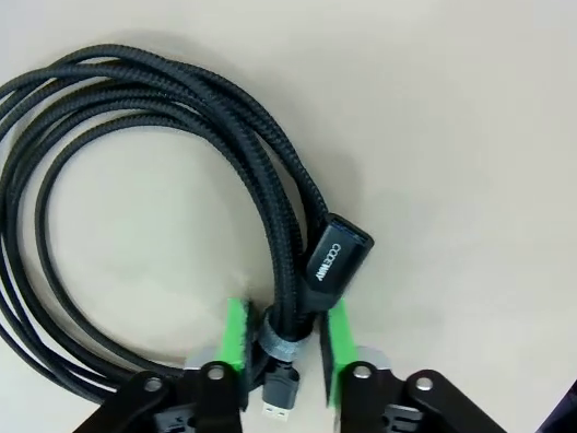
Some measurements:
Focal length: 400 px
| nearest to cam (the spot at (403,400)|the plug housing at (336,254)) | The spot at (403,400) |
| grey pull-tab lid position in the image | Not visible |
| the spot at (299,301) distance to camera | 13.9 cm |
